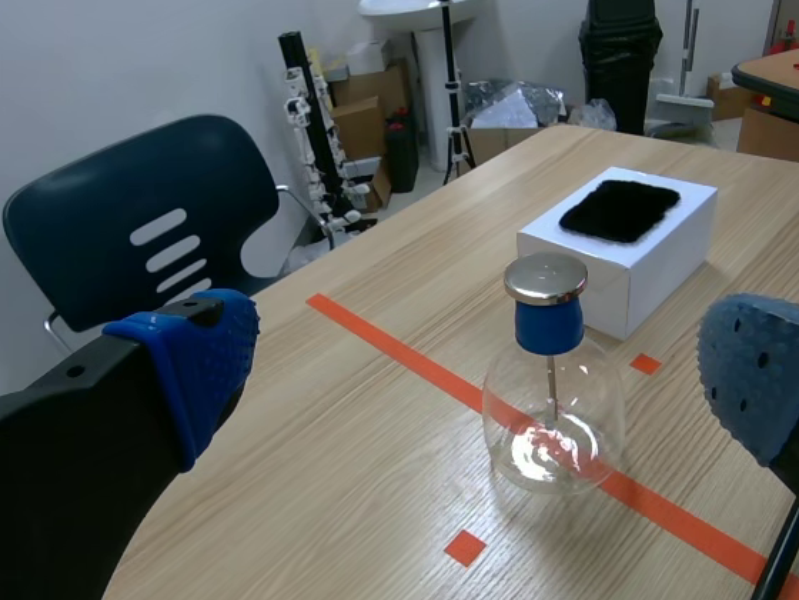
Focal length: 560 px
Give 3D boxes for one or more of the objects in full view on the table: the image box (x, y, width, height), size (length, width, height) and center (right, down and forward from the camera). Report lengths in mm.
- clear glass bottle: [482, 253, 143, 241], [84, 62, 159], [94, 59, 345] mm

